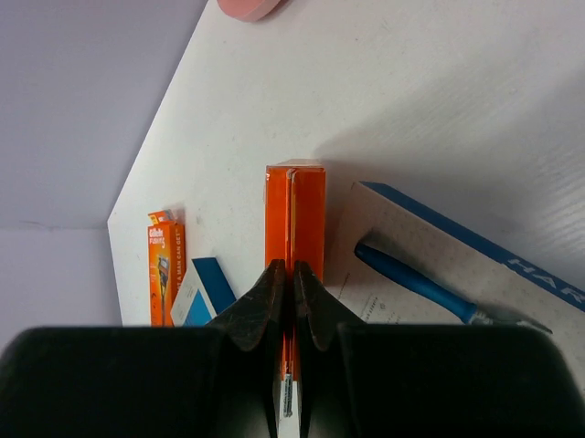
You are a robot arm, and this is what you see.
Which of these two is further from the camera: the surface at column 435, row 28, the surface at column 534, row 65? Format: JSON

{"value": "surface at column 435, row 28"}

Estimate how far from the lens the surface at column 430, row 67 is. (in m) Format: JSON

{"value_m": 0.243}

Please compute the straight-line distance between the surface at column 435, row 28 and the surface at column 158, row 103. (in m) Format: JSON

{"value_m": 0.540}

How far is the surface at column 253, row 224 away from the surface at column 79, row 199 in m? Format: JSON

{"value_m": 0.623}

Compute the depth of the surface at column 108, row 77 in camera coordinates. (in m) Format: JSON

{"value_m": 0.573}

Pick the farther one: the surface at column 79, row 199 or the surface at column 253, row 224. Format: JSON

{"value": "surface at column 79, row 199"}

